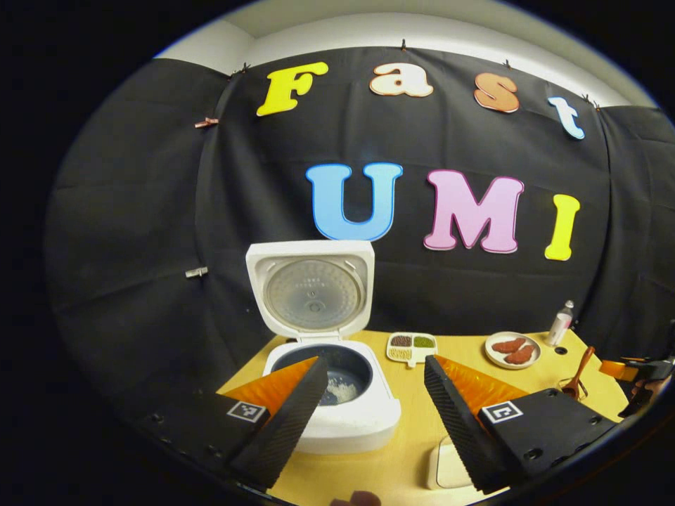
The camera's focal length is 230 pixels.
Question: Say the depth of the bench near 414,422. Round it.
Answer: It's 32 centimeters away.

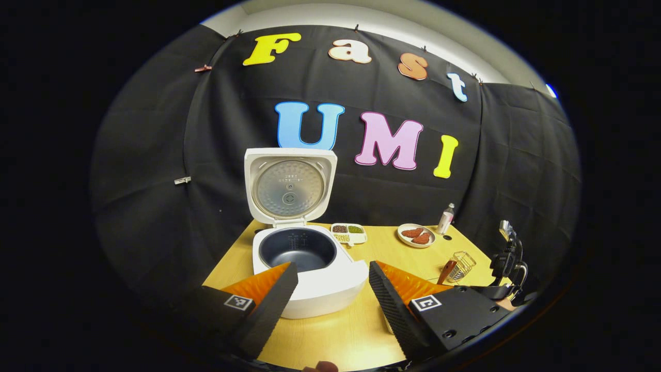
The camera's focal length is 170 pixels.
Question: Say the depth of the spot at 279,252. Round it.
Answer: It's 45 centimeters away.

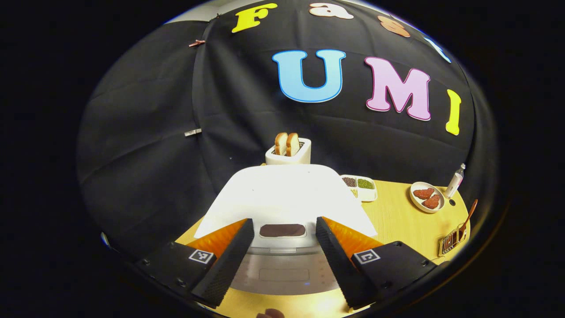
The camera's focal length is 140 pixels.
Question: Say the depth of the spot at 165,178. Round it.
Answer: It's 58 centimeters away.

